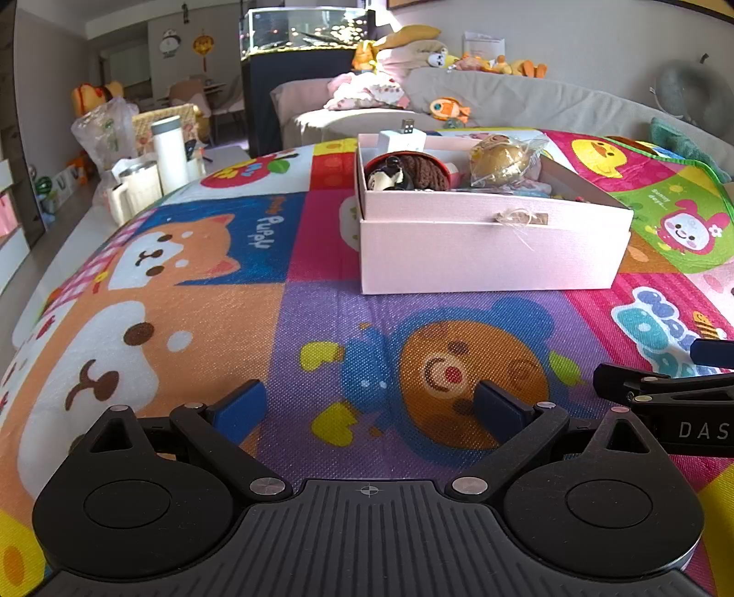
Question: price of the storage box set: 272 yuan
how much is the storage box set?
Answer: the storage box set is 272 yuan.

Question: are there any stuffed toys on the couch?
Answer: yes, there are a few

Question: Depth estimate for pixel 422,111, please. No need to be exact.
Answer: Looks like 159cm.

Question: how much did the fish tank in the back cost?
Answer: can't tell from the photo

Question: Does the camera see the play mat at pixel 321,322 at a greater distance than pixel 492,104?
Answer: nope

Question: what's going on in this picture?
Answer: a black robot gripper is in front of a pink box of odds and ends sitting on a colorful cartoon mat, with a couch and plush toys in the background.

